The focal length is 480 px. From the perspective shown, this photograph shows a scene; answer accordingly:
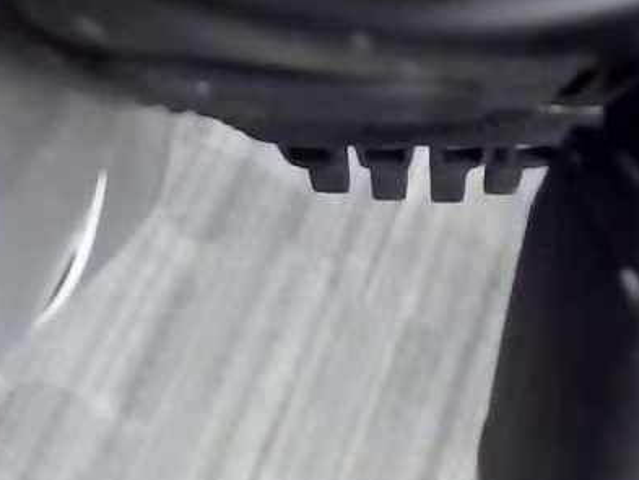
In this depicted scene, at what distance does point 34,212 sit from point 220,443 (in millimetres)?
660

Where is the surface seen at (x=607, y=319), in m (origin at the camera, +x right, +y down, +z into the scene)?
(0.029, 0.008, 0.045)

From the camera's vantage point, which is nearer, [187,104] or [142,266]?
[187,104]

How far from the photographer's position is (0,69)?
4.62 inches

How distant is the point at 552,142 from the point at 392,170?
0.052 metres

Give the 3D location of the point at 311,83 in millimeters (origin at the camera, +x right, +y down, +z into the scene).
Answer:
(-1, -18, 56)

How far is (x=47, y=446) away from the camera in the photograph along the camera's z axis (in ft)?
2.174

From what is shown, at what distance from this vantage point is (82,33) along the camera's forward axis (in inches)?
2.19

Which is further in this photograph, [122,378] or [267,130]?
[122,378]

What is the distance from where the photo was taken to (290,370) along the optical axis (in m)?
0.771

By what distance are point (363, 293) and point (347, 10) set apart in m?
0.770

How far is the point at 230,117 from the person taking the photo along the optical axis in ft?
0.235

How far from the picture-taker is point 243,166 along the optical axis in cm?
71.3

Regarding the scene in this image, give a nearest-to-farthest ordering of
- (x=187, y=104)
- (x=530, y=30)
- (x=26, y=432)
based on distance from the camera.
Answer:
1. (x=530, y=30)
2. (x=187, y=104)
3. (x=26, y=432)

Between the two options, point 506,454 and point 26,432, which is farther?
point 26,432

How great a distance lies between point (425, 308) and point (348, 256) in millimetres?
183

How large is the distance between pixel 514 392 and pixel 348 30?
1.84 inches

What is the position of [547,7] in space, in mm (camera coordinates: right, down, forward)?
(21, -22, 42)

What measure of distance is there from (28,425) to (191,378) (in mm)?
177

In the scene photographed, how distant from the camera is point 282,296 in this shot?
75.6 cm

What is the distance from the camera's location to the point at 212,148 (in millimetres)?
696

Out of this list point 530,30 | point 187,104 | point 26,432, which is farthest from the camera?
point 26,432

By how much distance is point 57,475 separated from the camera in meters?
0.670
